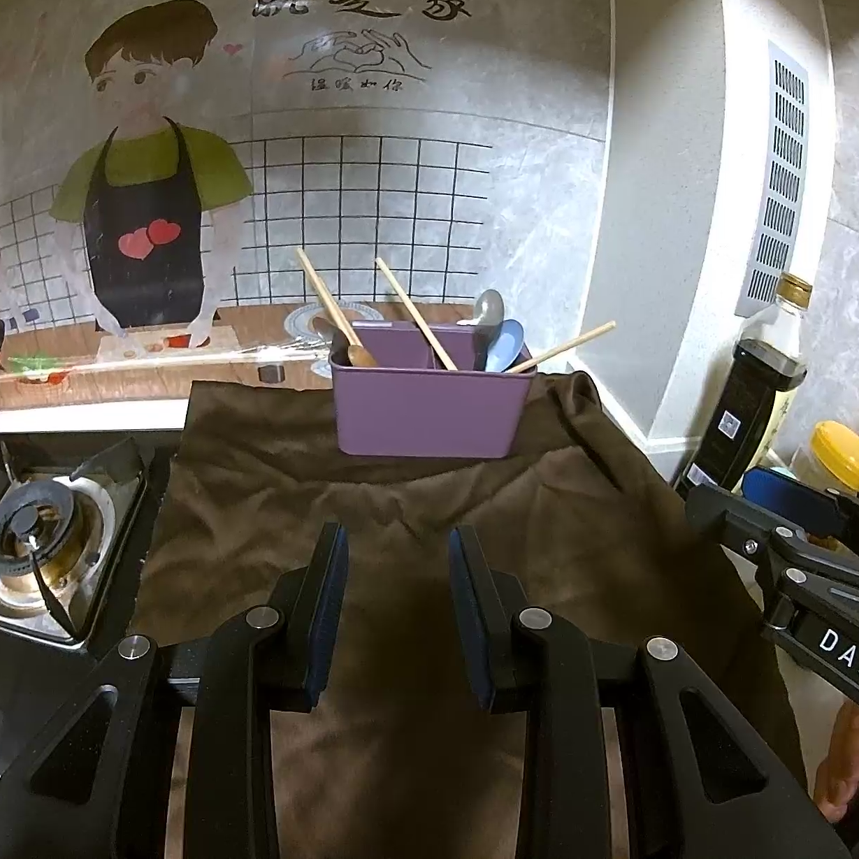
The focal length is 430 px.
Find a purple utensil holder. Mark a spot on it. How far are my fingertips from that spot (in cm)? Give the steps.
Where the fingertips would meet: at (394, 534), depth ≈ 13.1 cm
Purple utensil holder: at (407, 406), depth ≈ 39.2 cm
Forward = object depth - fingertip depth = 39.2 - 13.1 = 26.1 cm
Right of the fingertips ≈ 1.1 cm
Down from the fingertips ≈ -4.9 cm
Straight-line distance = √(forward² + right² + down²) = √(26.1² + 1.1² + (-4.9)²) = 26.6 cm
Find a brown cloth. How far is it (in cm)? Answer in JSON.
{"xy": [395, 769], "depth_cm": 19.2}
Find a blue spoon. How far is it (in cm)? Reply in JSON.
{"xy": [504, 349], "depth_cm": 40.8}
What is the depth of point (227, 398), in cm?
46.9
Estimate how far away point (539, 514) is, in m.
0.367
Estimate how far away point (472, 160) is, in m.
0.397
